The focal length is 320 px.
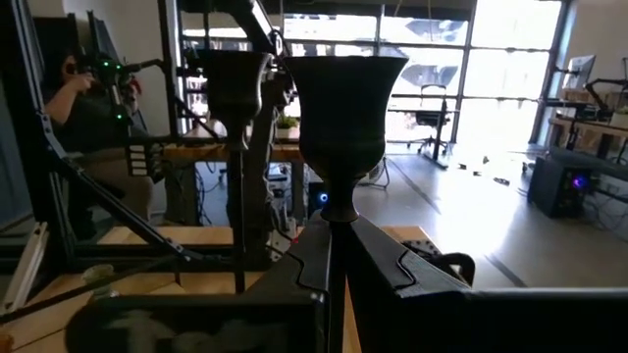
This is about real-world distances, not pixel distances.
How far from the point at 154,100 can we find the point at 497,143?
4.76 m

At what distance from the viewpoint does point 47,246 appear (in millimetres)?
564

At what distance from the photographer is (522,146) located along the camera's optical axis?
15.052 ft

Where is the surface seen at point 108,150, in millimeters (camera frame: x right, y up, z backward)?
(-1162, 130, -1812)

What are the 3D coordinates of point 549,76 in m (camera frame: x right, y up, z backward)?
(3.378, 1.373, -4.506)

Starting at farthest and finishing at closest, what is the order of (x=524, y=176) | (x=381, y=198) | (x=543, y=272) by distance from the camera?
(x=524, y=176) > (x=381, y=198) > (x=543, y=272)

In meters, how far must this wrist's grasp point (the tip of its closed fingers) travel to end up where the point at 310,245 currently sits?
0.03

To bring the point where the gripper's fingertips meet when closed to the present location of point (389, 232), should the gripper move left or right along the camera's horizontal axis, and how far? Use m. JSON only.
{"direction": "right", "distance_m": 0.174}

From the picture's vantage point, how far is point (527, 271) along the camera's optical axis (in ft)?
6.89

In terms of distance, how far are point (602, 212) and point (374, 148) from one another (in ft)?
12.36

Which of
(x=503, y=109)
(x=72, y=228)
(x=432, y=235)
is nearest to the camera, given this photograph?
(x=72, y=228)

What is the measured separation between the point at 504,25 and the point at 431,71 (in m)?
1.19

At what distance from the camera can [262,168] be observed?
605 millimetres

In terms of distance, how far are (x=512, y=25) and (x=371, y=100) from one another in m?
5.74

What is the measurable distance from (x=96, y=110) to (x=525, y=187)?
13.068 feet

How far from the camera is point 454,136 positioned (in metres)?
4.98

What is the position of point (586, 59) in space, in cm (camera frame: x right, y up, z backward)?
(295.1, 122.5, -340.2)

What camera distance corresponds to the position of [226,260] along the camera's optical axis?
2.046ft

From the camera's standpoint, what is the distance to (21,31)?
487mm

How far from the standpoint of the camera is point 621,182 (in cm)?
270.8

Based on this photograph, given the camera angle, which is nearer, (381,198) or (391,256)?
(391,256)

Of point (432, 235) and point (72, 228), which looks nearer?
point (72, 228)

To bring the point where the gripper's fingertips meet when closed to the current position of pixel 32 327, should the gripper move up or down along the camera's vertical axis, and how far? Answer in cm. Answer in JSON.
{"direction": "down", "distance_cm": 21.0}

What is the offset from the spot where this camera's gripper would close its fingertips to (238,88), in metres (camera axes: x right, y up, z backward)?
(-0.043, 0.056, -0.034)

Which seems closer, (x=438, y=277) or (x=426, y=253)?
(x=438, y=277)

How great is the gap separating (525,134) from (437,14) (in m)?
2.31

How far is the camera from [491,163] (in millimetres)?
4282
